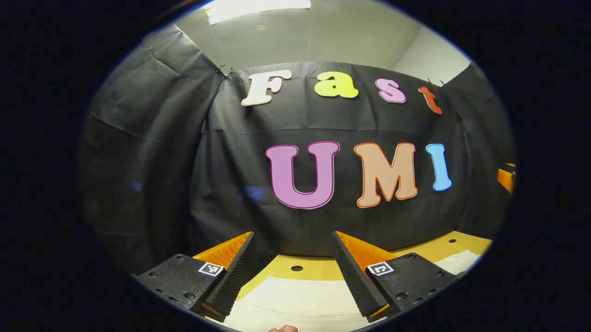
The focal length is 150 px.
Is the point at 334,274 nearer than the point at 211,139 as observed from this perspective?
Yes

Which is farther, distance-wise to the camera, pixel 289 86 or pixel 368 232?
pixel 289 86

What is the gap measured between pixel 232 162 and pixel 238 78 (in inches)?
22.72

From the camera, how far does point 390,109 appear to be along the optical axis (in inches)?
23.53

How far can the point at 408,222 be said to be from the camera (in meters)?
0.485

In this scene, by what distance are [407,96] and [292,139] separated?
2.612ft

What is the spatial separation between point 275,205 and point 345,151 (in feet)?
1.252

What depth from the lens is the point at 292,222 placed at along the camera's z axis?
588mm

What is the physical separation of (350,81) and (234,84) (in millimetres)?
644

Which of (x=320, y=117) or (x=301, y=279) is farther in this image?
(x=320, y=117)

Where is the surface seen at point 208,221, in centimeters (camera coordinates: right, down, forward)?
(-41.0, 27.9, 57.3)

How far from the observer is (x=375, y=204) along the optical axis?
1.721 feet

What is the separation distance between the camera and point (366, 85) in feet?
2.096

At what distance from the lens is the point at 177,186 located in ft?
1.628

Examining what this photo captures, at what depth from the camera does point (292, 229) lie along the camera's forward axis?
23.16 inches

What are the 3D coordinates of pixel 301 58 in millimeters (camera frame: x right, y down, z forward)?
(49, -884, 763)

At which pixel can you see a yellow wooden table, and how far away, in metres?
(318, 268), 0.503 metres

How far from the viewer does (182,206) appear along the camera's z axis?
1.705 ft
